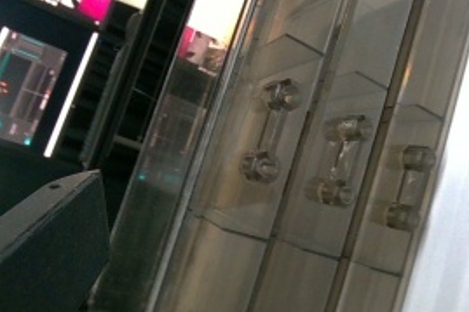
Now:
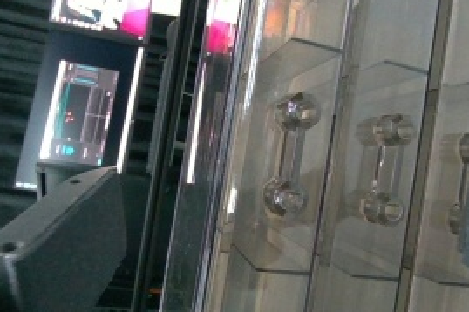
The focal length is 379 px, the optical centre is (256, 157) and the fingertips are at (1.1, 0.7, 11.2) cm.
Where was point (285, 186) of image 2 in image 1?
[264, 155]
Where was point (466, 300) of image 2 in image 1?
[389, 286]
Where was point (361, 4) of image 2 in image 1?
[344, 22]
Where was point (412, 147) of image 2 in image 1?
[368, 146]
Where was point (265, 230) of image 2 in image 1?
[236, 197]
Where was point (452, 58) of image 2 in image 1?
[407, 83]
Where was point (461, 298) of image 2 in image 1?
[385, 284]
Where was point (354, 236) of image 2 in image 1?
[309, 216]
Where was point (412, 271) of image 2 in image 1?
[350, 257]
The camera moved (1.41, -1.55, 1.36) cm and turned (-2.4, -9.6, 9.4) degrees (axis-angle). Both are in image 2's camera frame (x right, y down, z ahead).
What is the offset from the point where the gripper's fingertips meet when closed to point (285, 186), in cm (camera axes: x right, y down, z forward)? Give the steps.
Same point in image 1: (264, 155)
Lens distortion: small
Corrected for the turn = (264, 155) rotated by (2.4, 9.6, -9.4) degrees = (326, 132)
Parallax in y = 132 - 186 = -54 px
Pixels from centre = 132 - 157 = -25 px
Depth = (focal length * move down - pixels from centre * move ahead) / parallax = (379 * (-1.55) - (-25) * 1.36) / (-54) = (-587.45 - (-34)) / (-54) = -553.45 / (-54) = 10.2 cm
Right of the camera = (x - centre x) * depth / focal length = (285 - 256) * 10.2 / 379 = 0.8 cm
Down from the camera = (y - centre y) * depth / focal length = (186 - 157) * 10.2 / 379 = 0.8 cm
From the fingertips = (right, down, depth) - fingertips = (0.8, 0.8, 10.2) - (1.1, 0.7, 11.2) = (-0.3, 0.1, -1.0) cm
Is that point where the fingertips would close? yes
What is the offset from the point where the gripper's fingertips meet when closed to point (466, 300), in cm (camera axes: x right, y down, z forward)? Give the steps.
Same point in image 1: (389, 286)
Lens distortion: small
Corrected for the turn = (389, 286) rotated by (2.4, 9.6, -9.4) degrees = (483, 248)
Parallax in y = 248 - 300 = -52 px
Pixels from centre = 248 - 157 = 91 px
Depth = (focal length * move down - pixels from centre * move ahead) / parallax = (379 * (-1.55) - 91 * 1.36) / (-52) = (-587.45 - 123.76) / (-52) = -711.21 / (-52) = 13.7 cm
Right of the camera = (x - centre x) * depth / focal length = (466 - 256) * 13.7 / 379 = 7.6 cm
Down from the camera = (y - centre y) * depth / focal length = (300 - 157) * 13.7 / 379 = 5.2 cm
From the fingertips = (right, down, depth) - fingertips = (7.6, 5.2, 13.7) - (1.1, 0.7, 11.2) = (6.5, 4.5, 2.5) cm
Is that point where the fingertips would close? no
